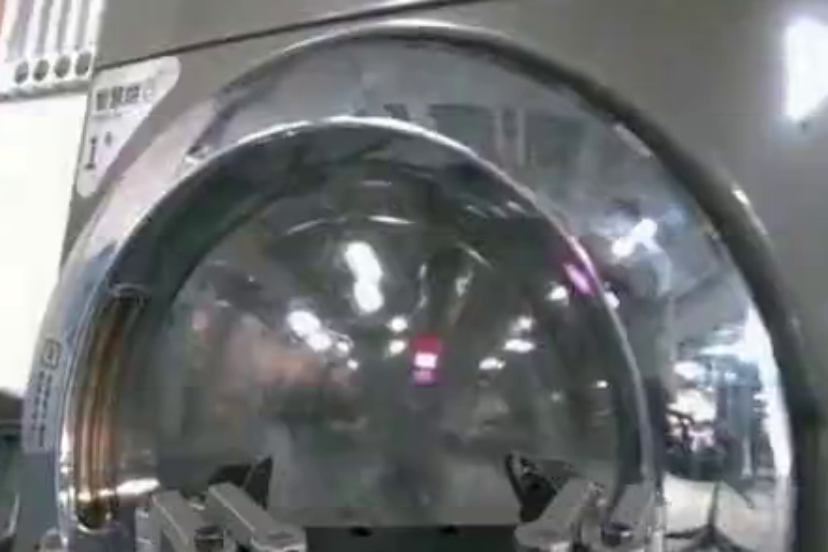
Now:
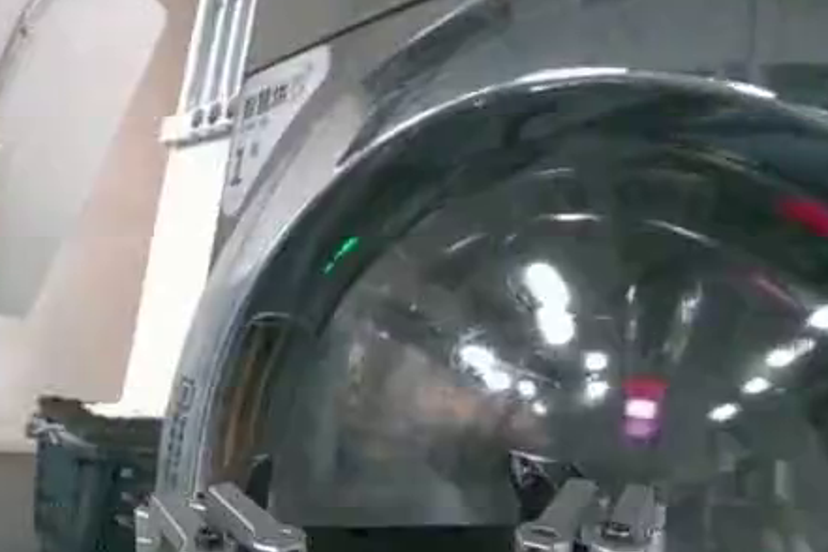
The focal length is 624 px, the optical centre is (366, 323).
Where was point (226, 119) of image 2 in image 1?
[55, 77]
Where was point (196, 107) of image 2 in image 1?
[19, 60]
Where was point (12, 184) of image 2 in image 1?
out of view
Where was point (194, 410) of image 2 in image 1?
[45, 369]
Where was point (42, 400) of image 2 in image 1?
out of view
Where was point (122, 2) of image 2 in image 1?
out of view
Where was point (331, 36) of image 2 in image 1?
[167, 42]
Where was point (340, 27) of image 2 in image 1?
[176, 34]
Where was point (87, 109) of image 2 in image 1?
out of view
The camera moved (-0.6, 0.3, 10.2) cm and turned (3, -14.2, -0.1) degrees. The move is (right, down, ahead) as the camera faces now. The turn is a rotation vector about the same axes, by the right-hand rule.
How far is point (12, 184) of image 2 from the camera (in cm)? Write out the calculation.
In image 1: out of view, so can't triangulate
Depth: about 142.8 cm
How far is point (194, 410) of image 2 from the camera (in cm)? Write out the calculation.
In image 1: (45, 369)
Lens distortion: small
With the camera's turn undone = (45, 369) rotated by (-3, 14.2, 0.1) degrees = (221, 396)
Disparity in x = 221 - 194 = 27 px
Pixels from centre = 221 - 366 = -145 px
Depth = (focal length * move right - pixels from centre * move ahead) / disparity = (624 * (-0.6) - (-145) * 10.2) / 27 = (-374.4 - (-1479)) / 27 = 1104.6 / 27 = 40.9 cm
